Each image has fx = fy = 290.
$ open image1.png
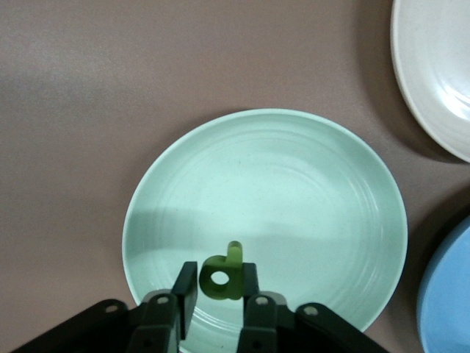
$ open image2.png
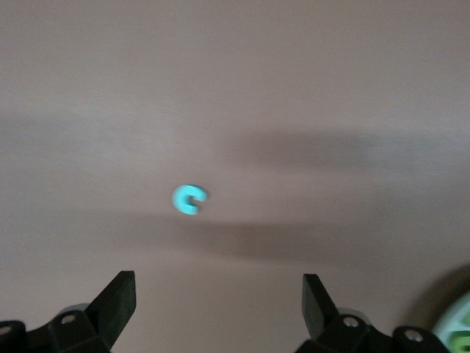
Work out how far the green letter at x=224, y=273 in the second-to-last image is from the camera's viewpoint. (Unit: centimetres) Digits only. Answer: 16.0
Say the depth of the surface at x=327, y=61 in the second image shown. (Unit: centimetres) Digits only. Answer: 23.5
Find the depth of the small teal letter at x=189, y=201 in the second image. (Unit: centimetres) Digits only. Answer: 25.1
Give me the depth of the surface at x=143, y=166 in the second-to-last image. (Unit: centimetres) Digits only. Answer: 20.5
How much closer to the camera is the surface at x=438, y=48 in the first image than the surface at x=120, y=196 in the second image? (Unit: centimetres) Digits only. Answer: 6.0
